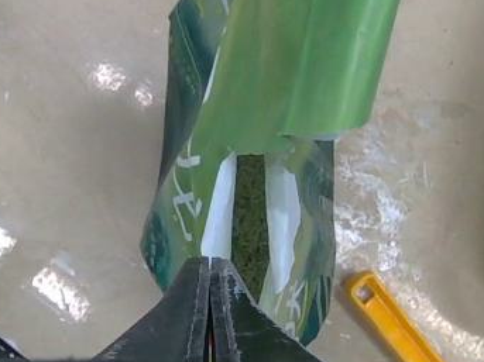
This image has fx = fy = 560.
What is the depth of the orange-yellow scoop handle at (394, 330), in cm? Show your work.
Real size ≈ 2.3 cm
Edges: (383, 340), (409, 319)
Size in pixels = √((409 - 383)² + (340 - 319)²) = 33 px
Depth = focal length × real size / size in pixels = 560 × 2.3 / 33 = 39.0 cm
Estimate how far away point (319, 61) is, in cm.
11.3
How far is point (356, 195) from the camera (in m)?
0.401
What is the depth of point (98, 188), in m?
0.409
